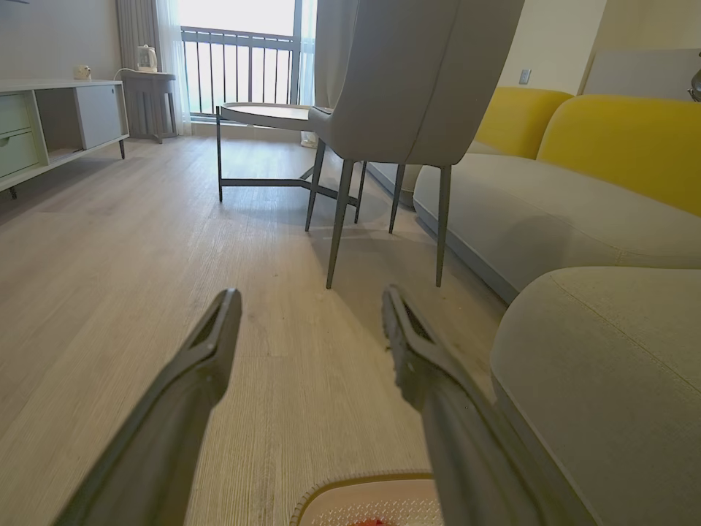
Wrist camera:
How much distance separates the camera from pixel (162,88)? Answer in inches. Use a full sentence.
Looking through the camera, pixel (162,88) is about 112.5 inches away.
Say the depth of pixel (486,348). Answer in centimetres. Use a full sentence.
The distance from the camera to pixel (486,348) is 97.9 centimetres.
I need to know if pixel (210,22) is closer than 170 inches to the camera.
yes
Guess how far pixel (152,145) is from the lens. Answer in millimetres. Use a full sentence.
In this image, the depth of pixel (152,145) is roughly 2786 millimetres.
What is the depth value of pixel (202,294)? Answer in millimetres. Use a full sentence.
The depth of pixel (202,294) is 1046 millimetres.
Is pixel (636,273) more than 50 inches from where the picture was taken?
no
